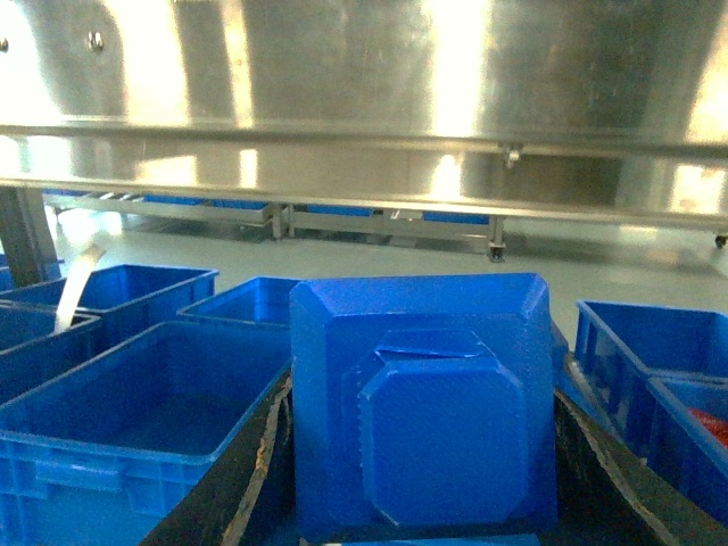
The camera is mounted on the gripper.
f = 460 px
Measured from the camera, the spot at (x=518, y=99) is 21.2 cm away.
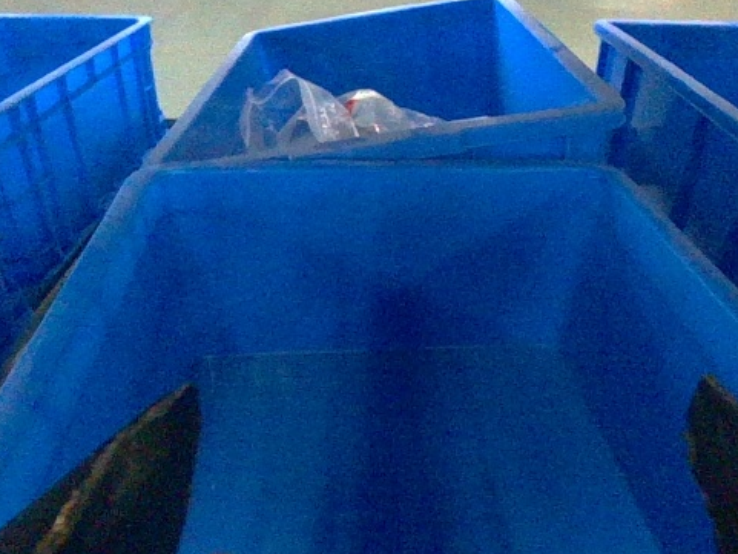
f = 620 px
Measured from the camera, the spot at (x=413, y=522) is 37.5 cm away.
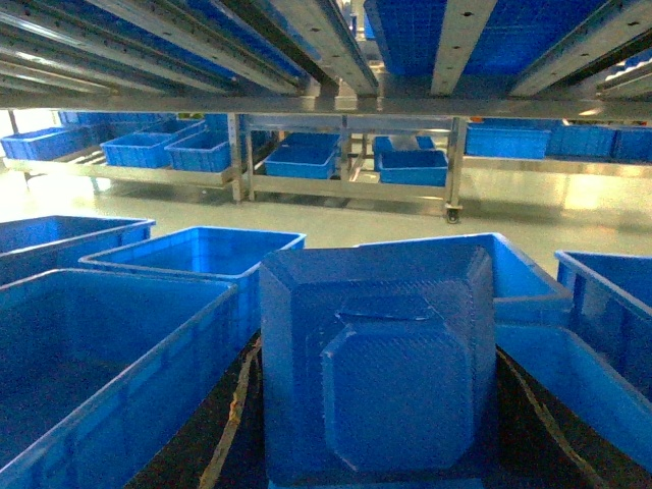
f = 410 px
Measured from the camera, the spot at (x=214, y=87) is 87.8 cm away.
